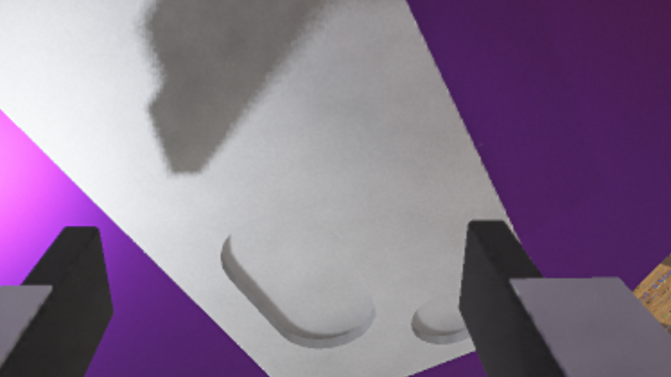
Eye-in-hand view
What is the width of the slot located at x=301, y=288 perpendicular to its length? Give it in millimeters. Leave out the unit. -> 30
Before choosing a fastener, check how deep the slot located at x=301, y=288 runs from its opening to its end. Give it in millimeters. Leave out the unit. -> 4
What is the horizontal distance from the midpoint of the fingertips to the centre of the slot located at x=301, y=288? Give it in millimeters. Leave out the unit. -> 34
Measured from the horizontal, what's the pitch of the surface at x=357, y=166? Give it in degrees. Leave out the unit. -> 0
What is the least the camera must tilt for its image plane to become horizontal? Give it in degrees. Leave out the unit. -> 38
